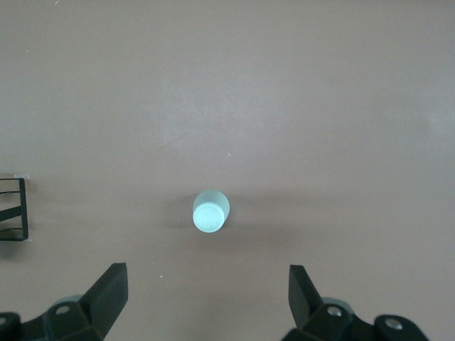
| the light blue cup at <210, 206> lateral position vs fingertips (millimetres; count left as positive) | 19 |
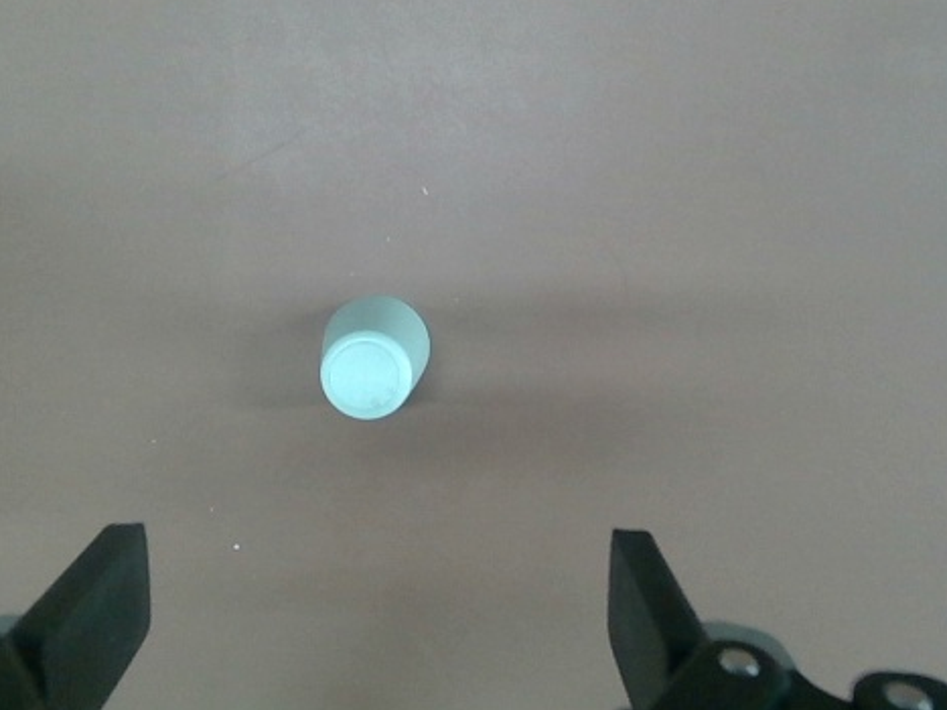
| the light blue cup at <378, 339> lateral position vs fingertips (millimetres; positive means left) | 23 |
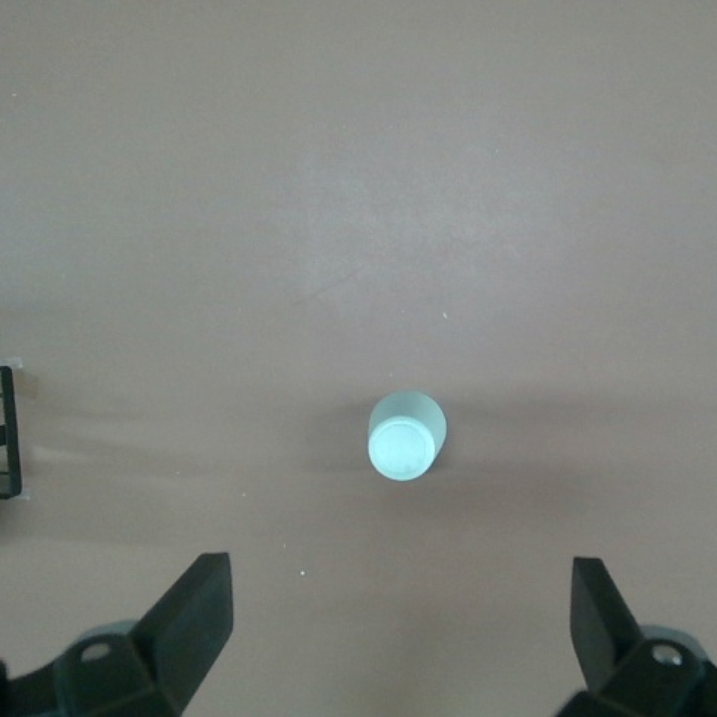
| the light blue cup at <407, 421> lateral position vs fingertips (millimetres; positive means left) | 19 |
